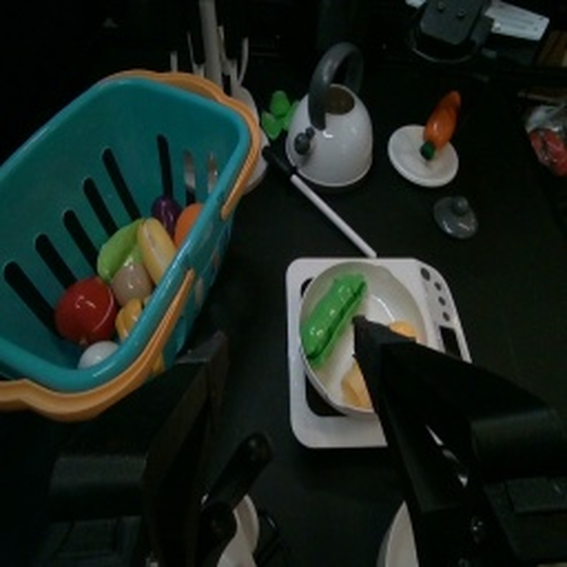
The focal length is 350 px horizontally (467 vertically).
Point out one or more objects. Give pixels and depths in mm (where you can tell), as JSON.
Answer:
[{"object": "white scale", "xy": [421, 300]}, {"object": "teal basket", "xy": [89, 169], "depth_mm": 345}]

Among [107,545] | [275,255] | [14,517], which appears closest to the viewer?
[107,545]

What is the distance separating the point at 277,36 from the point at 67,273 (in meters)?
0.47

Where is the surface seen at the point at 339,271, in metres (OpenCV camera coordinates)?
(0.054, -0.011, 0.337)

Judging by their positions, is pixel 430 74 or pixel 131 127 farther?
pixel 430 74

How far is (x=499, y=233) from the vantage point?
43.0 cm

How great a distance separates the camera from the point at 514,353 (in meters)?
0.36

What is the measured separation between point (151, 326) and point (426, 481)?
196mm

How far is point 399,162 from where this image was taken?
0.47 metres

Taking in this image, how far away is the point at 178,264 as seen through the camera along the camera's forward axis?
0.810ft

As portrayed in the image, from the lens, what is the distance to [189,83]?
1.153ft

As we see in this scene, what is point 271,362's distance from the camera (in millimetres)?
346

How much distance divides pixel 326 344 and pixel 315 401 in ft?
0.13

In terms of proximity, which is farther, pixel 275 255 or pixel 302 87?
pixel 302 87

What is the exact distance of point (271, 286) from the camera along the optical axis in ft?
1.26

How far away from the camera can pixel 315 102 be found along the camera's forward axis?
408 mm

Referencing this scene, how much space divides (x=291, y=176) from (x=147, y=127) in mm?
175

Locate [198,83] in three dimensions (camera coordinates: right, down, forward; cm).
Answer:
(-8.8, -15.4, 35.0)
